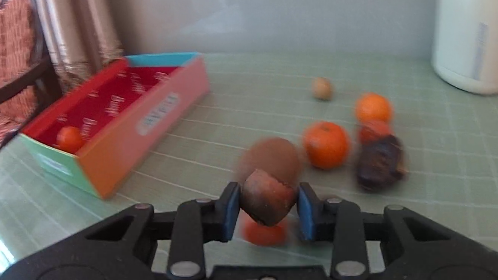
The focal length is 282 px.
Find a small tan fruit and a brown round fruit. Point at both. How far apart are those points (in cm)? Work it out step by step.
Small tan fruit: at (322, 89), depth ≈ 33.6 cm
Brown round fruit: at (275, 154), depth ≈ 21.1 cm
Offset across the image ≈ 8.8 cm
Depth offset = 33.6 - 21.1 = 12.5 cm
Total distance = √(offset across the image² + depth offset²) = √(8.8² + 12.5²) = 15.3 cm
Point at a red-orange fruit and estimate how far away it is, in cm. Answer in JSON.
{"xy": [371, 130], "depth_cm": 24.1}
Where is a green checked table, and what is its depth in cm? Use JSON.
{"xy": [464, 186], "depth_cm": 19.8}
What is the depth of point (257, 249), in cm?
18.7
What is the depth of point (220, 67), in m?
0.474
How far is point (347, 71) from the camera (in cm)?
40.6
